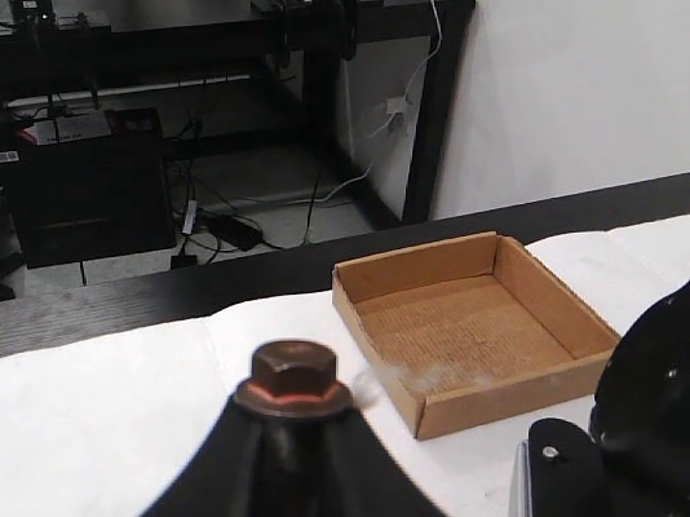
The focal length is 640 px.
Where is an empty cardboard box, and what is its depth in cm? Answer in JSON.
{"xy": [470, 325], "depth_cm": 51.4}
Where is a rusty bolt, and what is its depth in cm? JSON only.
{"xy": [291, 374], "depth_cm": 10.9}
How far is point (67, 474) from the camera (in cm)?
40.8
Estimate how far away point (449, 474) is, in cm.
40.4
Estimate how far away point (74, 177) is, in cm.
173.9
